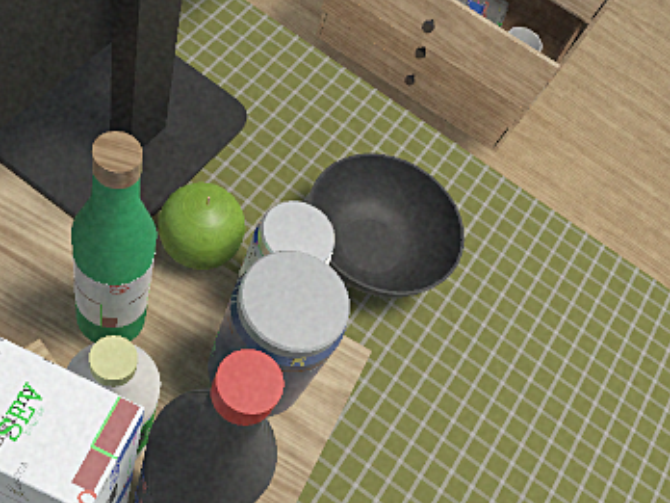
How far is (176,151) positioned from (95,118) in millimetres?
85

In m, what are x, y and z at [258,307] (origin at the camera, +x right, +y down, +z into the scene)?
(-0.053, 0.039, 0.507)

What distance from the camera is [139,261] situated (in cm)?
50.6

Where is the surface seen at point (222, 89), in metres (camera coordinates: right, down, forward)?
(-0.118, -0.167, 0.777)

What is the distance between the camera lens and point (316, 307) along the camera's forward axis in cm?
52.0

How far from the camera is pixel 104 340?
0.448 metres

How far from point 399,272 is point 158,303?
238 mm

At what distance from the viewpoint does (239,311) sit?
0.510 meters

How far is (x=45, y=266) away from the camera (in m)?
0.631

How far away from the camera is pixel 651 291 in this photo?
818mm

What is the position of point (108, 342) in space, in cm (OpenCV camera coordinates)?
(-14.3, 5.7, 44.8)

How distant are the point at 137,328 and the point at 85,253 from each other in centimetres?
13.3

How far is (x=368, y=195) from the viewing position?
759mm

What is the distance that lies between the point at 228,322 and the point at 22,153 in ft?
0.960

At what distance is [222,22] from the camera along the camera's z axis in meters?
0.839

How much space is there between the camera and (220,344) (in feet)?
1.846
